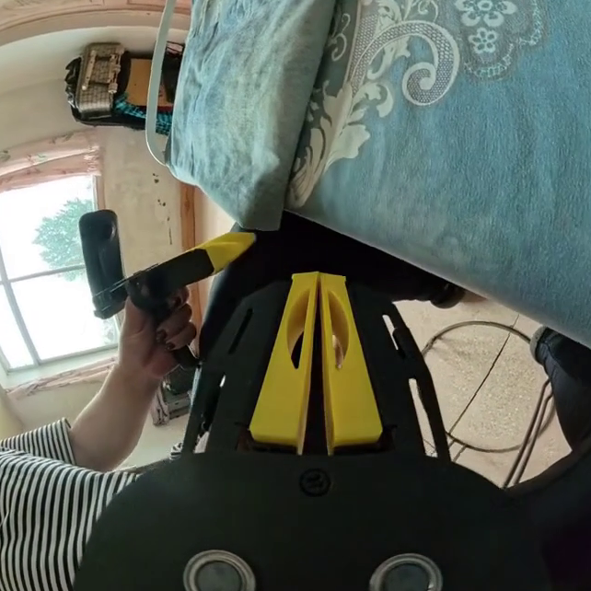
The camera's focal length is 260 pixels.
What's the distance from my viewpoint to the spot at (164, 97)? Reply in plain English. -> It's 182.0 centimetres away.
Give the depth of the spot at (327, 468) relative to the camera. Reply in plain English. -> It's about 4.9 centimetres away.
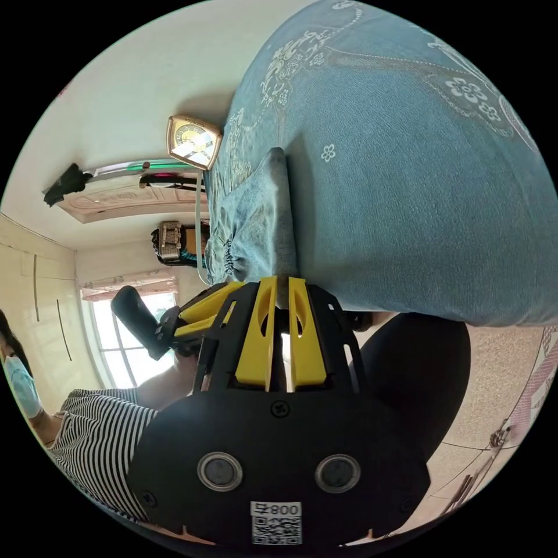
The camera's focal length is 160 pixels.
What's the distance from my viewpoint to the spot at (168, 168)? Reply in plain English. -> It's 101.7 centimetres away.
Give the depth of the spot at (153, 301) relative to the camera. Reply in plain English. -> It's about 291.7 centimetres away.
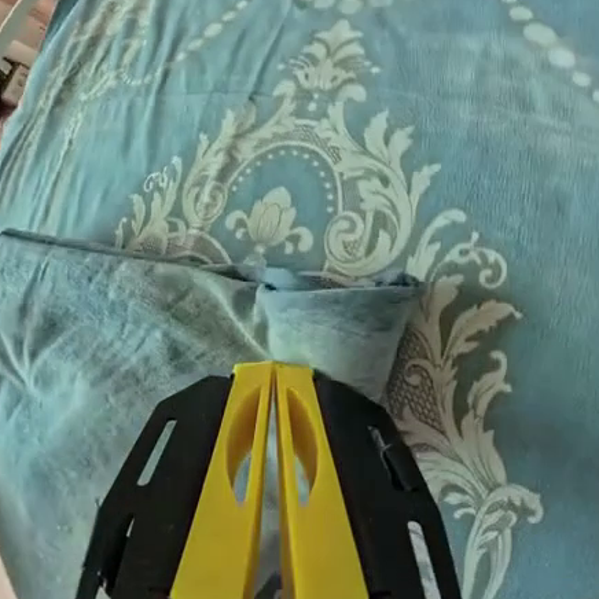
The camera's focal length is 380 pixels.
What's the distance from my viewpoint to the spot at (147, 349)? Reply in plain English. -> It's 25.1 centimetres away.
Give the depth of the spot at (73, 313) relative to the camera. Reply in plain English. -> It's about 28.2 centimetres away.
